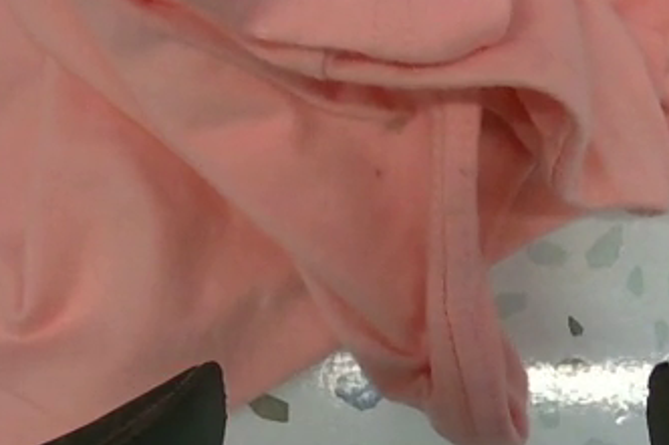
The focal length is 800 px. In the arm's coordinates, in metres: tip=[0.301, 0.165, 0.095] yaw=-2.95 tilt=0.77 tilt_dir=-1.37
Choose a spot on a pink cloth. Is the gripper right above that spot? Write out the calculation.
Pink cloth: pixel (168, 83)
Where the gripper would land: (435, 360)
Offset right in the image ≈ -0.058 m
Offset up in the image ≈ 0.060 m
Image right, in the arm's axes = (cos(yaw), sin(yaw)) = (cos(-2.95), sin(-2.95)) = (-0.982, -0.190)
Image up, in the arm's axes = (-sin(yaw), cos(yaw)) = (0.190, -0.982)
Move = offset right × image right + offset up × image up = -0.058 × (-0.982, -0.190) + 0.060 × (0.190, -0.982) = (0.068, -0.048) m
New position = tip + move = (0.301, 0.165) + (0.068, -0.048) = (0.369, 0.117) m
Distance to move = √(0.068² + (-0.048)²) = 0.083 m
Lined up (within 0.02 m)? 0.083 ≥ 0.02, so no
